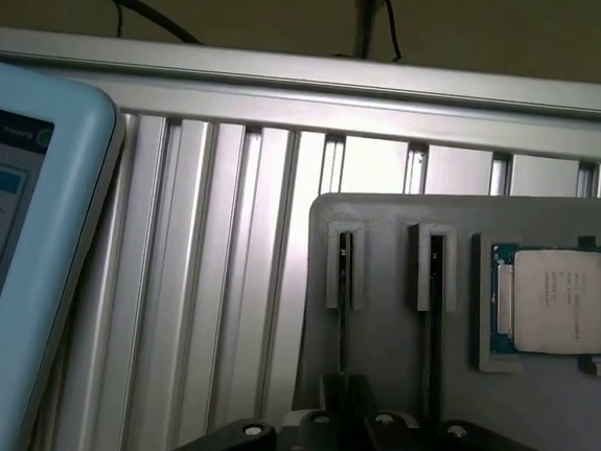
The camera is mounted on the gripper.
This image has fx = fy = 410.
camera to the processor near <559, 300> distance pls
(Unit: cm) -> 16.4
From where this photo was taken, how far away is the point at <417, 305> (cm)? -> 16.2
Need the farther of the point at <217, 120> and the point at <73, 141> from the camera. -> point at <217, 120>
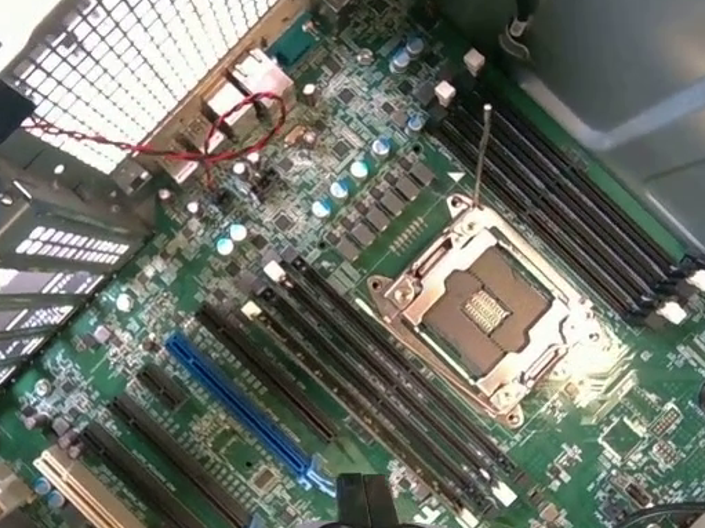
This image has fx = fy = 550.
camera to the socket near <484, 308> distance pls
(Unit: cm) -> 26.9
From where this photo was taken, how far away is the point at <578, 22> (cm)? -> 21.9
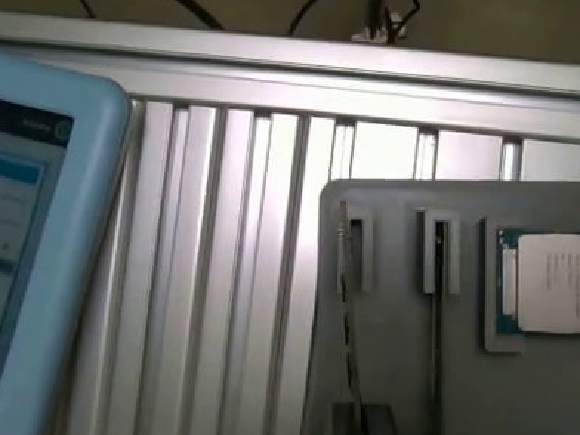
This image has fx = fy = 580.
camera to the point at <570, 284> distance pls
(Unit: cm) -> 24.4
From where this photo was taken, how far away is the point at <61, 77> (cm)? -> 25.6
